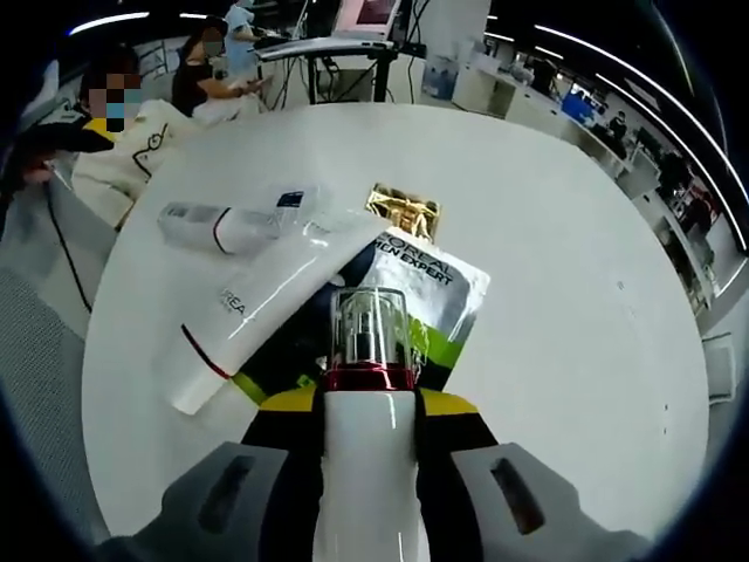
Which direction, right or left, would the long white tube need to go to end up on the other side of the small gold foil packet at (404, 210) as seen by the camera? right
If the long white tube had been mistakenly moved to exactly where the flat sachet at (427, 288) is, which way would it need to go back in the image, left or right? left
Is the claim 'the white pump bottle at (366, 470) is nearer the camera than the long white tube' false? no
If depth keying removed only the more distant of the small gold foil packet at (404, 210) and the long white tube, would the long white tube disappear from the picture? no
